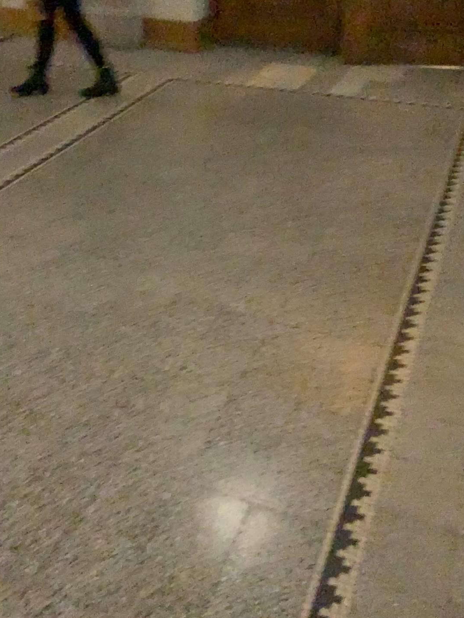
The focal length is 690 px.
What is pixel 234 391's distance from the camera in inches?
86.0

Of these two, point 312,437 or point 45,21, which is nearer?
point 312,437

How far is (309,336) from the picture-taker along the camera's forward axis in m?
2.43

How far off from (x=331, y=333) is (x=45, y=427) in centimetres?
103

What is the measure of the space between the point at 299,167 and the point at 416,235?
35.6 inches

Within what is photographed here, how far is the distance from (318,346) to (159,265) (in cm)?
82

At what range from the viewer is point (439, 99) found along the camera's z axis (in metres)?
4.73

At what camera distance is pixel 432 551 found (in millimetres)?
1694

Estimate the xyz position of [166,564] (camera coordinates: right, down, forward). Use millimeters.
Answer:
(-158, 612, 1658)

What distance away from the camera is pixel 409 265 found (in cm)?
285

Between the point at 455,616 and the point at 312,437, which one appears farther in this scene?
the point at 312,437

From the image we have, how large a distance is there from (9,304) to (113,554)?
1.23 metres

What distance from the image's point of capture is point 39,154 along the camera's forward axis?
3.85 metres

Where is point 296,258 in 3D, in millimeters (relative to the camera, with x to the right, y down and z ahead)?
(270, -212, 2898)

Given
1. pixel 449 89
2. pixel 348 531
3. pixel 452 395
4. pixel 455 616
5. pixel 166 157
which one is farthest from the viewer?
pixel 449 89

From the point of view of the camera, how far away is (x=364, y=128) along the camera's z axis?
13.8 ft

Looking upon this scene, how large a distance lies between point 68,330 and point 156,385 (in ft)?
1.49

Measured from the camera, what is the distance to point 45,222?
10.3 ft

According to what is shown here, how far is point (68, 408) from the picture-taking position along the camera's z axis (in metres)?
2.11

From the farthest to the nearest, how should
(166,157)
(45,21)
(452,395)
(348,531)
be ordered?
1. (45,21)
2. (166,157)
3. (452,395)
4. (348,531)

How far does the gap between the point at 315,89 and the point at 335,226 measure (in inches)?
83.1

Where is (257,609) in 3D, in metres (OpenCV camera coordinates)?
(0.06, 0.68, 1.57)
